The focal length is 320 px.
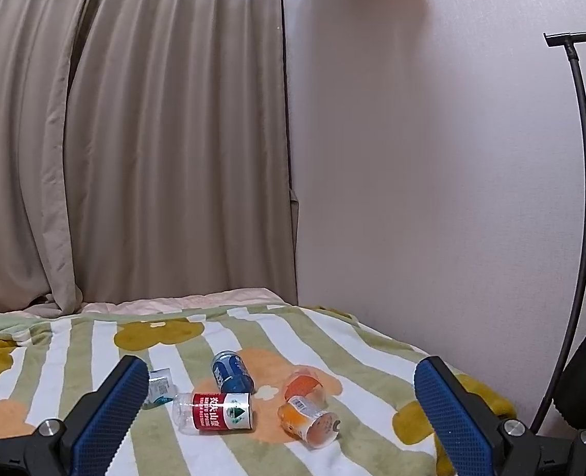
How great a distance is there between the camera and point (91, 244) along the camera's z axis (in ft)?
3.437

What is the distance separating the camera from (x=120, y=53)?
3.331 feet

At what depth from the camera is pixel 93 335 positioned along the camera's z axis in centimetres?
68.2

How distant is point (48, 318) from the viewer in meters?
0.773

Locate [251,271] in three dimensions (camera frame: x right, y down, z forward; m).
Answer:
(-0.182, 0.146, 1.375)

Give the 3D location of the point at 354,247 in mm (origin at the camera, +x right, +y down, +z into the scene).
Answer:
(210, 32, 1062)

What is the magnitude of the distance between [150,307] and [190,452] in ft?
2.455

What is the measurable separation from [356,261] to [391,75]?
631 millimetres

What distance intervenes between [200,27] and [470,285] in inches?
57.98

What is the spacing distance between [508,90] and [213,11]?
4.264 ft

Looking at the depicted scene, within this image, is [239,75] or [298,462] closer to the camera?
[298,462]

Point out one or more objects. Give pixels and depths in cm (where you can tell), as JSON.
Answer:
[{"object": "orange cup", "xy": [311, 421], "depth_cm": 36.8}, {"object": "orange-tinted clear cup", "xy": [304, 385]}, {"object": "blue cup", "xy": [231, 371], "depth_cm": 53.0}, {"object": "red-label clear cup", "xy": [213, 411]}, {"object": "white wall", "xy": [408, 176], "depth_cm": 84.7}, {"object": "white-green cup", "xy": [159, 384], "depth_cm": 48.6}]

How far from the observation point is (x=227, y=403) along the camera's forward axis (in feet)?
1.389

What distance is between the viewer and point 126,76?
3.425 feet

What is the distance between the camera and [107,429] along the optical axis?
70 mm

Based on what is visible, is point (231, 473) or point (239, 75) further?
point (239, 75)

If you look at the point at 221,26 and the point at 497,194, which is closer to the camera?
the point at 497,194

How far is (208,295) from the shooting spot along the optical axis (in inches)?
48.17
